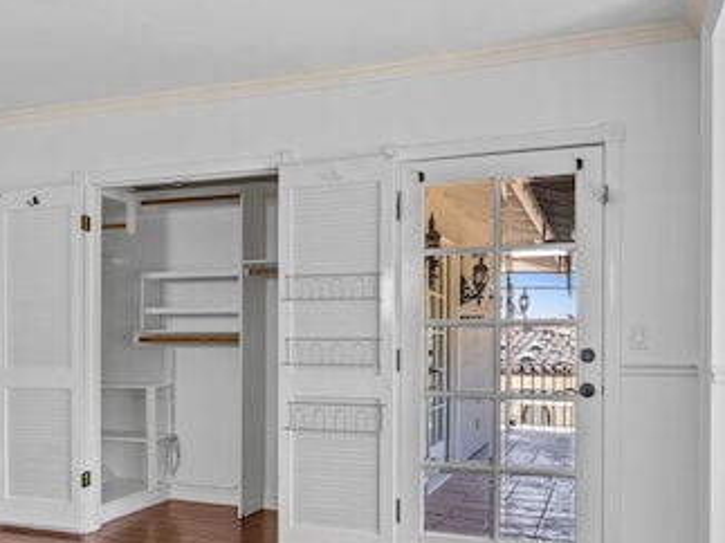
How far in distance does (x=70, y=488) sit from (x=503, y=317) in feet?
8.67

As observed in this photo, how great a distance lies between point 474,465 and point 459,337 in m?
0.61

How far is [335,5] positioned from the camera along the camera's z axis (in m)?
3.49

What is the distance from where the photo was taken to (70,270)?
465 centimetres

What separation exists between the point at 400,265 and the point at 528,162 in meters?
0.75

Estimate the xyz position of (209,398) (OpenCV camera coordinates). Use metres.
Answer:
(-1.07, 0.89, 5.56)

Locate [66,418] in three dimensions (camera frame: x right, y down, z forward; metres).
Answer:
(-1.74, 0.86, 4.57)

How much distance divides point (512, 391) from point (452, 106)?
1399 mm

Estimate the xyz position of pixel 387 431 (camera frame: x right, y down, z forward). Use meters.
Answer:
(0.12, 0.80, 4.01)

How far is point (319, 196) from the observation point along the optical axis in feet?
13.9

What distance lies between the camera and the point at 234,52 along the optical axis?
3982mm

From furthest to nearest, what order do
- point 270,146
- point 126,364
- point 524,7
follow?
point 126,364, point 270,146, point 524,7

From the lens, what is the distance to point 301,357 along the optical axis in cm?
419

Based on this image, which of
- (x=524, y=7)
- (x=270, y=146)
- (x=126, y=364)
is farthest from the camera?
(x=126, y=364)

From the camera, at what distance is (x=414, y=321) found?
4.07 metres

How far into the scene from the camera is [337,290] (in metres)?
4.15

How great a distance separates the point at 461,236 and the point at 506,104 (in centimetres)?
65

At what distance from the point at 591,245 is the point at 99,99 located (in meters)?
2.79

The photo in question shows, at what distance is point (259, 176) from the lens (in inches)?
182

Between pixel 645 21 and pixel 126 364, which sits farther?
pixel 126 364

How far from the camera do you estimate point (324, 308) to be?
4174 mm

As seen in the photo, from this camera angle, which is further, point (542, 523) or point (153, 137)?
point (153, 137)

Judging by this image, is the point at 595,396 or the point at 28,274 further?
the point at 28,274
